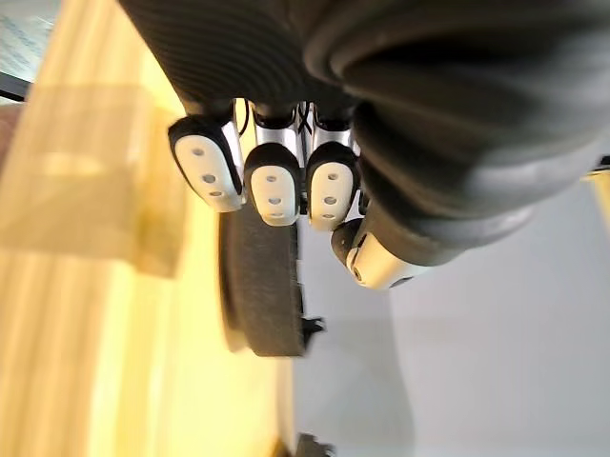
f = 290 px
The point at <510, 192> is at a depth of 0.053 m.
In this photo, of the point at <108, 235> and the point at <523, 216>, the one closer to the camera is the point at <523, 216>.
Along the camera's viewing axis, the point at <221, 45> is 0.064 m out.
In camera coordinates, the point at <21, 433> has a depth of 0.080 m.
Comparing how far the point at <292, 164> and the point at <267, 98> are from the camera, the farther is the point at <292, 164>.
